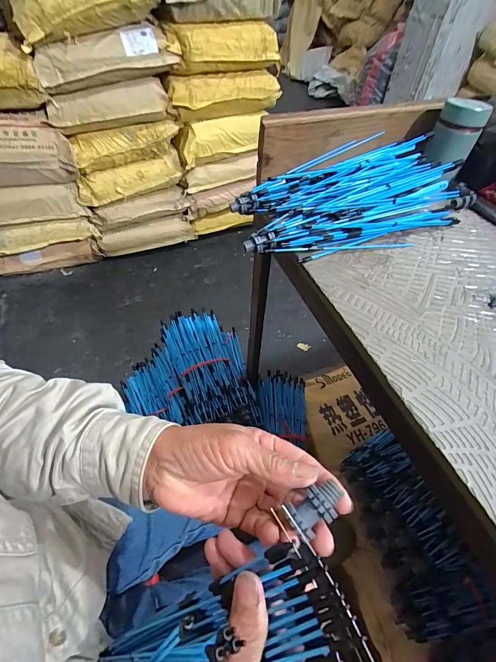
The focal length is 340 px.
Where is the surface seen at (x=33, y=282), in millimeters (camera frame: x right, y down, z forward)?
(-867, -196, 1367)

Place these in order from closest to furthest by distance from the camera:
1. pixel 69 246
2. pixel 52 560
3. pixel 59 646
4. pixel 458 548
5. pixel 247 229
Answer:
1. pixel 59 646
2. pixel 52 560
3. pixel 458 548
4. pixel 69 246
5. pixel 247 229

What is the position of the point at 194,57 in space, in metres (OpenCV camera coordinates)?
(-0.177, -0.898, 1.113)

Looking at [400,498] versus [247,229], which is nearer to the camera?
[400,498]

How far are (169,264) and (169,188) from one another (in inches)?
12.41

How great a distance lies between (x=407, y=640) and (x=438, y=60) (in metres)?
2.47

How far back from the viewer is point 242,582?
192mm

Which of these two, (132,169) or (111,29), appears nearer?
(111,29)

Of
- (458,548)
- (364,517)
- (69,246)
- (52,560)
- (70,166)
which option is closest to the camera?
(52,560)

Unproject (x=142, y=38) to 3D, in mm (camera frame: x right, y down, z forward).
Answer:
(-321, -893, 1035)

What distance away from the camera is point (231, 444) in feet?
0.73

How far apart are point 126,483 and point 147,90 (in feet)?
4.30

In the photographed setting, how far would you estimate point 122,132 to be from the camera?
3.920 ft

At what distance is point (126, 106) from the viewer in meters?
1.13

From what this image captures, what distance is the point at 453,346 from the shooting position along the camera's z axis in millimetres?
352

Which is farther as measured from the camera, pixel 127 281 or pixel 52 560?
pixel 127 281

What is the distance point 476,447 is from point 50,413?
0.34 meters

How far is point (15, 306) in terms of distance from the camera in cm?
132.0

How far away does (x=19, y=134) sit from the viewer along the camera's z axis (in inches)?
42.00

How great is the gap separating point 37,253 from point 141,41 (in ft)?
2.73

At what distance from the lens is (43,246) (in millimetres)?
1325

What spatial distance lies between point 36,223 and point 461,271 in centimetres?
137.2

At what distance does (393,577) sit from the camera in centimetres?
69.5
